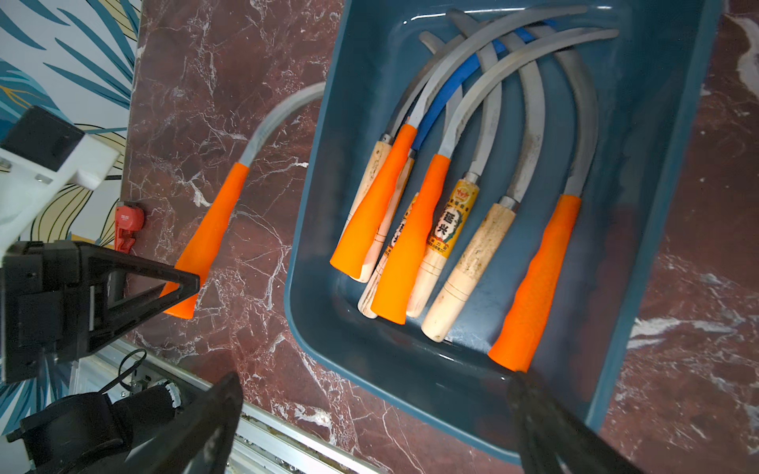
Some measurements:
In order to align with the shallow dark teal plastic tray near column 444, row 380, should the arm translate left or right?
The shallow dark teal plastic tray near column 444, row 380? right.
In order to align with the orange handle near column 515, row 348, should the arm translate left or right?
The orange handle near column 515, row 348? right.
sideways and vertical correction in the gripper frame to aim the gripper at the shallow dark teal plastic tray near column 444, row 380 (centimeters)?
Move 6.2 cm to the right and 12.6 cm down.
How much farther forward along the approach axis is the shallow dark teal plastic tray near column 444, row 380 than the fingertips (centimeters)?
9.5 cm more.
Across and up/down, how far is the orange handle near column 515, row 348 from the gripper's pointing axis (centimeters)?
In the gripper frame, pointing the fingers straight at the orange handle near column 515, row 348 calls for a shift of 11.8 cm to the right and 9.2 cm down.
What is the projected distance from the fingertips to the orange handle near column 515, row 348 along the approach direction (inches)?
Roughly 3.9 in.
